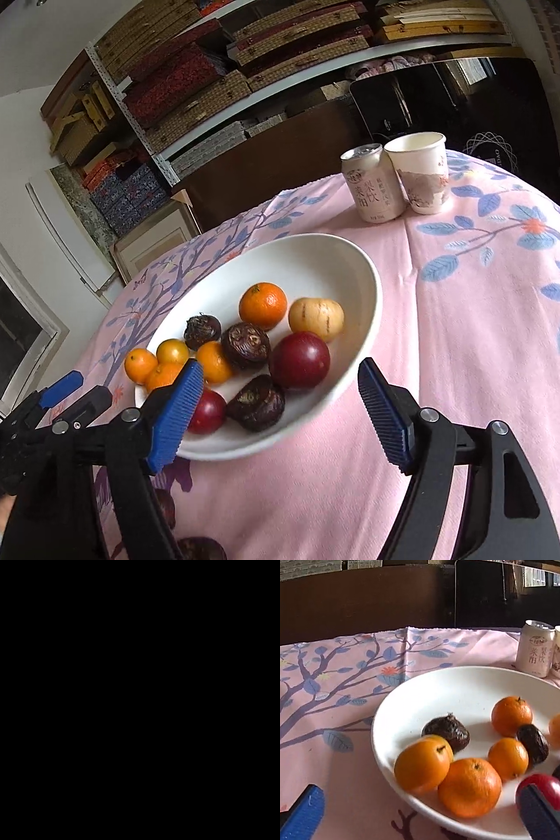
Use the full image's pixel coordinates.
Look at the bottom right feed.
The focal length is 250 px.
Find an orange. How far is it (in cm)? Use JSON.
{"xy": [422, 764], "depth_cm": 15.7}
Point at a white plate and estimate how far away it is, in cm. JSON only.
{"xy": [464, 683], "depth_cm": 32.7}
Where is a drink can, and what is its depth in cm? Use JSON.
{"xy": [535, 649], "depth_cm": 36.6}
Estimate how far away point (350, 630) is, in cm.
104.5
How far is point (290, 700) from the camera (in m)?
0.319
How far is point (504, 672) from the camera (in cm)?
33.2
